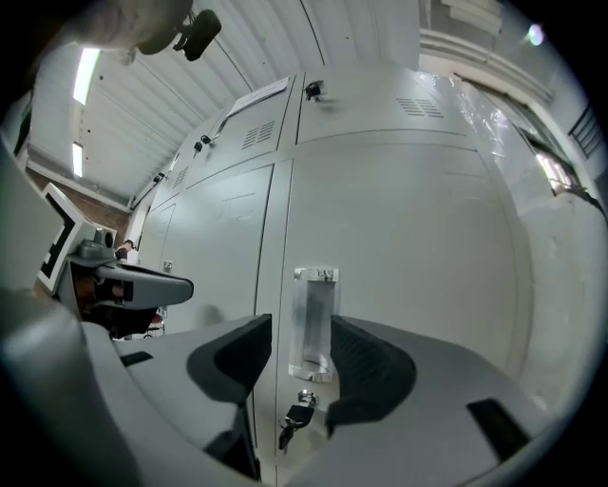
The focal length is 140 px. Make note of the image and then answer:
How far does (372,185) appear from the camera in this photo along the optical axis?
133mm

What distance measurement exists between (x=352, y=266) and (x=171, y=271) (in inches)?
12.18

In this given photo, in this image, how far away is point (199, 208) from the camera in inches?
8.86

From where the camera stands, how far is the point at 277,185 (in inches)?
6.81

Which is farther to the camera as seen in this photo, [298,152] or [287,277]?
[298,152]

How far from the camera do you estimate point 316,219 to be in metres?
0.144

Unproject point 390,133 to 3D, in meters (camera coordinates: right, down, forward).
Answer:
(0.113, -0.146, 0.139)

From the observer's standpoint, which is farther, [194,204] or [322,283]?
[194,204]

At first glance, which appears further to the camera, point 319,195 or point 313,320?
point 319,195

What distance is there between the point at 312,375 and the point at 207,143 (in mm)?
504

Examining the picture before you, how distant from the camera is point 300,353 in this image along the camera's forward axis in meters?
0.117

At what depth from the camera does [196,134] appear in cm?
41.1

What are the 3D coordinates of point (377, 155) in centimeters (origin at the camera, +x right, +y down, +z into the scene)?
(8.6, -10.5, 13.8)

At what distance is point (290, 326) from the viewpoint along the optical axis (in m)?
0.126

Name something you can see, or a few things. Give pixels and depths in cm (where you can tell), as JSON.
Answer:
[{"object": "key", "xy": [299, 416]}, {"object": "handle", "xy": [313, 323], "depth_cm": 12.0}]

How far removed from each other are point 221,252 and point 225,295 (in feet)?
0.187

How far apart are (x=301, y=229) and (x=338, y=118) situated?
0.620 ft

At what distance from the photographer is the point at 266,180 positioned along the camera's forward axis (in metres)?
0.183
